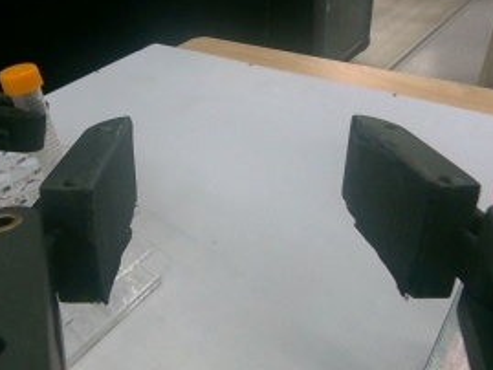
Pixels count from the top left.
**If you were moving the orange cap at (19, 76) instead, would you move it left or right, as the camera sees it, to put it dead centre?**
Right.

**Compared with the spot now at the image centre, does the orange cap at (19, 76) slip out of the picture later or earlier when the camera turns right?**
Earlier.

